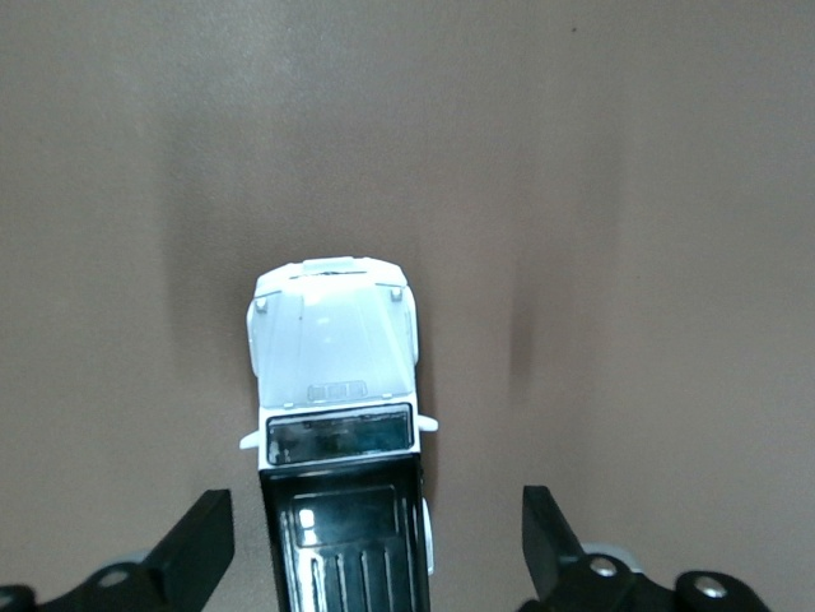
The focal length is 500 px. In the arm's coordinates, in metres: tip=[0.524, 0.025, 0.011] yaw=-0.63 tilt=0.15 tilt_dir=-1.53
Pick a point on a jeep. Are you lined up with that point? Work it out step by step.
Jeep: at (334, 370)
Where the gripper would land: (380, 498)
Offset right in the picture: about -0.012 m
Offset up in the picture: about 0.048 m
Picture right, in the arm's axes = (cos(yaw), sin(yaw)) = (cos(-0.63), sin(-0.63)) = (0.808, -0.589)
Picture up, in the arm's axes = (-sin(yaw), cos(yaw)) = (0.589, 0.808)
Move = offset right * picture right + offset up * picture up = -0.012 * (0.808, -0.589) + 0.048 * (0.589, 0.808) = (0.019, 0.046) m
Goal = tip + move = (0.524, 0.025) + (0.019, 0.046) = (0.543, 0.071) m
Length of the move = sqrt(0.019^2 + 0.046^2) = 0.050 m
Lined up (within 0.02 m)? 0.050 >= 0.02, so no
